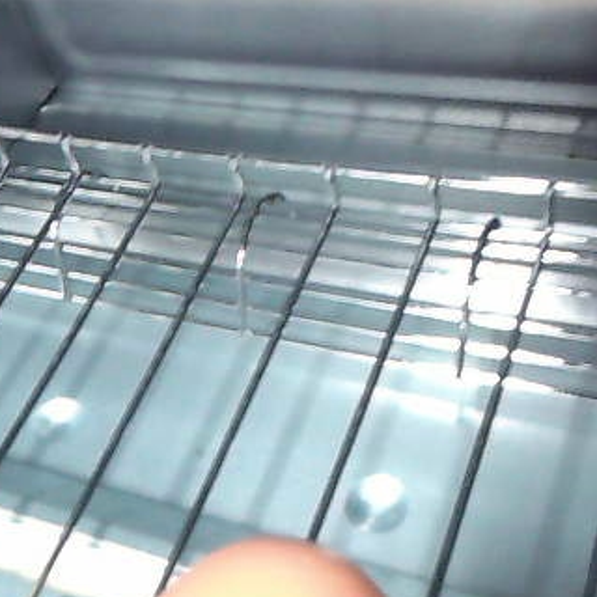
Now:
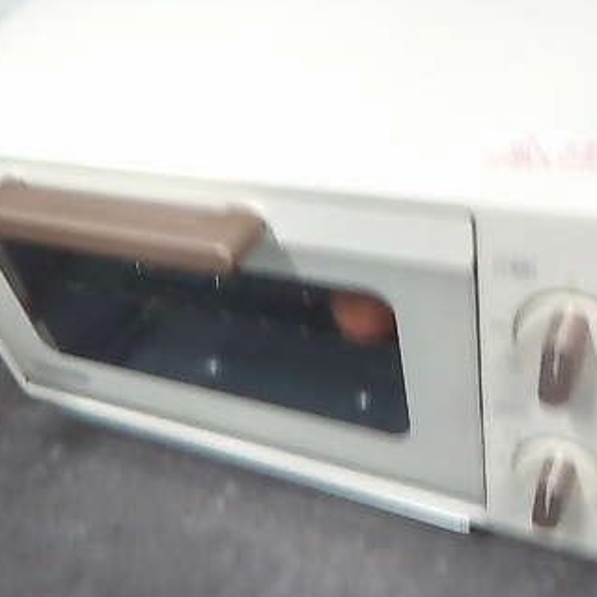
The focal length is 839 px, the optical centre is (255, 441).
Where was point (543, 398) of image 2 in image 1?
out of view
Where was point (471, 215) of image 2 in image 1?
out of view
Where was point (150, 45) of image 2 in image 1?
out of view
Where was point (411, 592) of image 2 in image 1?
out of view
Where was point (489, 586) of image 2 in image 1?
out of view
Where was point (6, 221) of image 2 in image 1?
out of view
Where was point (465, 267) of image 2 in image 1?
out of view
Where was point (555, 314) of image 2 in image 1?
out of view
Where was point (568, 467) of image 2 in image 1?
out of view
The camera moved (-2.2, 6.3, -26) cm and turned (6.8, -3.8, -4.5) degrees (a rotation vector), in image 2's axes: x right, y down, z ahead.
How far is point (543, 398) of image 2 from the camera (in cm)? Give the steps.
Same point in image 1: out of view, so can't triangulate
Depth: about 29.1 cm
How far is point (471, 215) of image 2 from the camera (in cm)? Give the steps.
Same point in image 1: out of view, so can't triangulate
Depth: about 27.2 cm
